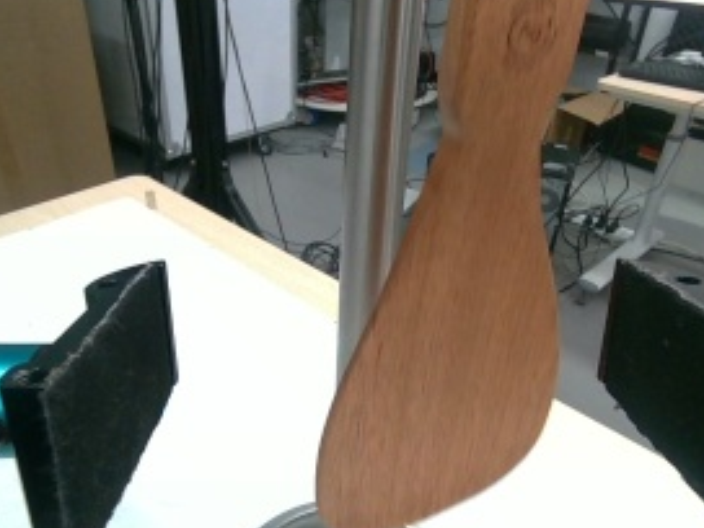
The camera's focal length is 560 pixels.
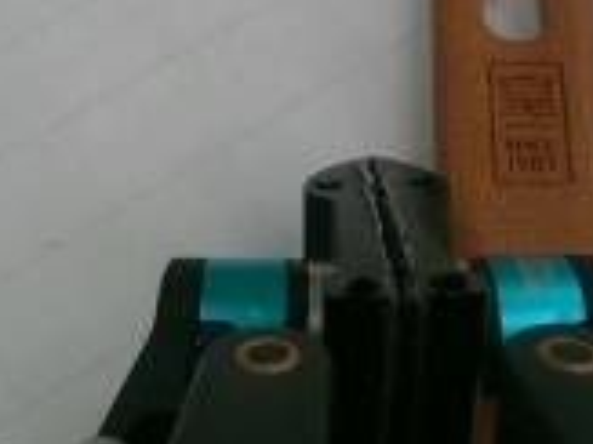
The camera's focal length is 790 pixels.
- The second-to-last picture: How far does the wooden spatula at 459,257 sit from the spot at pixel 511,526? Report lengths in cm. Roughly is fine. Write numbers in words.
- thirty-one centimetres
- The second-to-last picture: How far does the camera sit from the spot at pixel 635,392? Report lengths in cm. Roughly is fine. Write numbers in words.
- ten centimetres
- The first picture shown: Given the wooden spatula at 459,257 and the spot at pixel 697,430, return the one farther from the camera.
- the wooden spatula at 459,257
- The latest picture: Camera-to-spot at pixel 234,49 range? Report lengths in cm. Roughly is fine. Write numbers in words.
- thirteen centimetres
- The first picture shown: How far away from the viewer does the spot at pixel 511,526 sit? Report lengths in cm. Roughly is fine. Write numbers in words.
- thirty-seven centimetres
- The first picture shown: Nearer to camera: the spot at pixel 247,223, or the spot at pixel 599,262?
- the spot at pixel 247,223
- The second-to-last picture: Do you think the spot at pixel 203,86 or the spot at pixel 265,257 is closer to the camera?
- the spot at pixel 265,257
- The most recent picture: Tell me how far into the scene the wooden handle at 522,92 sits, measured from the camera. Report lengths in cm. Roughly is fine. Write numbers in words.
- eleven centimetres
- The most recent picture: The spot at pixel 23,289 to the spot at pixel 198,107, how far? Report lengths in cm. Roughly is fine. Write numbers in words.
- four centimetres
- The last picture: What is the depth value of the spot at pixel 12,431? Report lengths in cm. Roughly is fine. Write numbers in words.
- eleven centimetres
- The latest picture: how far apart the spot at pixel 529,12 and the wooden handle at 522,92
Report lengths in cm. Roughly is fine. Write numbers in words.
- two centimetres
